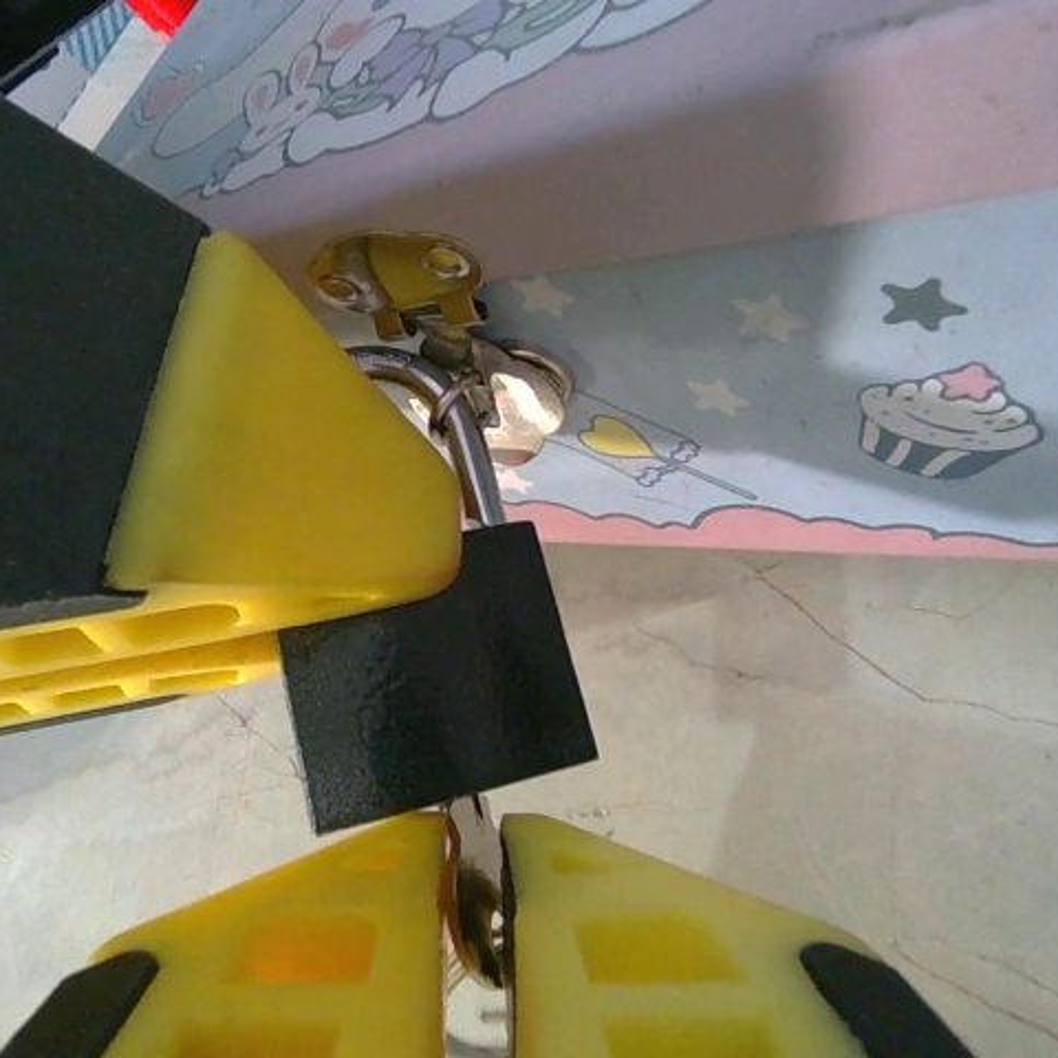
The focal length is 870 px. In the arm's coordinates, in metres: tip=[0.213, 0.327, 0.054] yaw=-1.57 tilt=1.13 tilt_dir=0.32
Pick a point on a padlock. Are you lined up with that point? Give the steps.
Padlock: pixel (437, 699)
Going straight down, the gripper lands at: (477, 858)
Error right in the picture ≈ 0.005 m, ignoring height (the point only appears left of the landing spot because of the viewpoint)
Error up in the picture ≈ 0.012 m
Picture right, in the arm's axes = (cos(yaw), sin(yaw)) = (cos(-1.57), sin(-1.57)) = (0.001, -1.000)
Picture up, in the arm's axes = (-sin(yaw), cos(yaw)) = (1.000, 0.001)
Move = error right × picture right + error up × picture up = 0.005 × (0.001, -1.000) + 0.012 × (1.000, 0.001) = (0.012, -0.005) m
Goal = tip + move = (0.213, 0.327) + (0.012, -0.005) = (0.225, 0.322) m
Distance to move = √(0.012² + (-0.005)²) = 0.013 m
Lined up (within 0.02 m)? 0.013 < 0.02, so yes
